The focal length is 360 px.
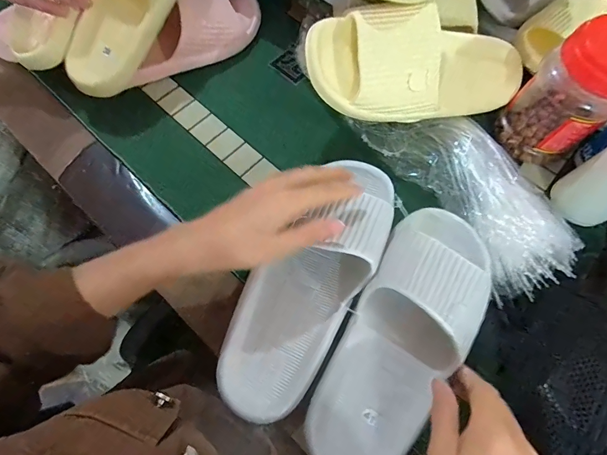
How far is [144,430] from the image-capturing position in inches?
8.76

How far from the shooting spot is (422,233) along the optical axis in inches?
15.51

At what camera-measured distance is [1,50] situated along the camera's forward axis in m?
0.427

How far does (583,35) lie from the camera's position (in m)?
0.367

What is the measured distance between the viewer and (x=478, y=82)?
448mm

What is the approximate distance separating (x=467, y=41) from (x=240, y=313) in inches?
15.42

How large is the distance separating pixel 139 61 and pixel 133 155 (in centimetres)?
11.1

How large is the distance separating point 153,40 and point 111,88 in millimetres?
76

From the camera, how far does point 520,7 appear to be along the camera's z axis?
1.768 feet

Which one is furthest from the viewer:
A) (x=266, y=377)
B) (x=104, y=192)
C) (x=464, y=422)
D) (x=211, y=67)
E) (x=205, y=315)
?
(x=211, y=67)

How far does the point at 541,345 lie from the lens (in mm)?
363

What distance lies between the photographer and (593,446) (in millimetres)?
331

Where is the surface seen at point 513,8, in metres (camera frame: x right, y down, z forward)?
(0.301, -0.317, 0.540)

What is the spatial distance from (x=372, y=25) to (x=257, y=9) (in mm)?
224

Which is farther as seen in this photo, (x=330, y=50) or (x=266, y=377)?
(x=330, y=50)

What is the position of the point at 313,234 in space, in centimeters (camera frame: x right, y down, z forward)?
(0.7, 0.6, 31.1)

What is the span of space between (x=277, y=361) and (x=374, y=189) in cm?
20.5

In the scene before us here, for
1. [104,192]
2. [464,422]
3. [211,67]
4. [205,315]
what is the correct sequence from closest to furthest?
[464,422], [205,315], [104,192], [211,67]

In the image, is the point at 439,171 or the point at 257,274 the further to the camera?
the point at 439,171

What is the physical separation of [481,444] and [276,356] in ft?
0.554

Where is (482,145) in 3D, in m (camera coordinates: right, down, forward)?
(0.205, -0.095, 0.432)

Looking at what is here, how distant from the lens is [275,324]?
1.123ft

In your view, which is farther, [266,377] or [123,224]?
[123,224]
